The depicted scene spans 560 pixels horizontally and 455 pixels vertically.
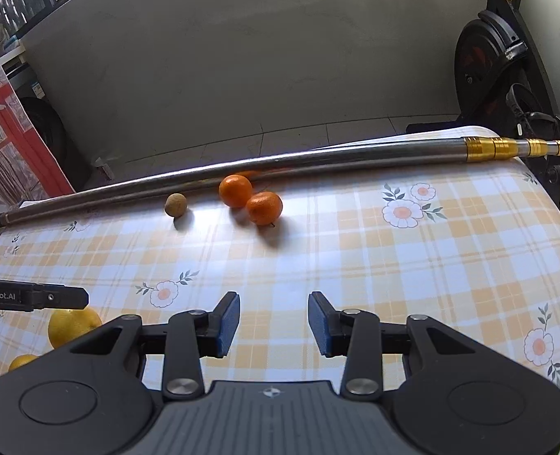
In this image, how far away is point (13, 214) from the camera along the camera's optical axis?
0.451 meters

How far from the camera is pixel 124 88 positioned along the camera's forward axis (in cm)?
124.1

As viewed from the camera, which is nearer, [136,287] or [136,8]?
[136,287]

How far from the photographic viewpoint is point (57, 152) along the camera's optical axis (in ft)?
4.101

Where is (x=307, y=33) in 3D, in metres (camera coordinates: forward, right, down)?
(1.049, 0.114, -0.775)

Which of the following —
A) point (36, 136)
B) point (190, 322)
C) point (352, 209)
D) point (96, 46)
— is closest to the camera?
point (190, 322)

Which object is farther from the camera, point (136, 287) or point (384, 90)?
point (384, 90)

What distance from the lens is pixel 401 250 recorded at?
0.822 ft

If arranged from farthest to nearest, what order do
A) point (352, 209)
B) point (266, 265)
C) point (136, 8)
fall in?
point (136, 8), point (352, 209), point (266, 265)

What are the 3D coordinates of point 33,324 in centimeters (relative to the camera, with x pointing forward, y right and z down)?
(27.6, -30.5, 12.3)

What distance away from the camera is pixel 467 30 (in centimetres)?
77.4

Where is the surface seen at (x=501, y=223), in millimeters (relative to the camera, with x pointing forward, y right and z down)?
(239, 214, -3)

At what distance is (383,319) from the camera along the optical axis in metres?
0.213

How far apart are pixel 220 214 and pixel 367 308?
19.0cm

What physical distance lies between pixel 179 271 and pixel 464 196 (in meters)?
0.299

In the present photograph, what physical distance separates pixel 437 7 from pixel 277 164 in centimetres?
116.7

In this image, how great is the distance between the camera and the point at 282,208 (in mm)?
319

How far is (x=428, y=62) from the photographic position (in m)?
1.064

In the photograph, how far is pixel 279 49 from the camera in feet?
3.647

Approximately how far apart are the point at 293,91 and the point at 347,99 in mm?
241

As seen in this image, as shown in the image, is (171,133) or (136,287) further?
(171,133)

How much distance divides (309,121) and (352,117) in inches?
7.91

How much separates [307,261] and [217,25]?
1.180 meters
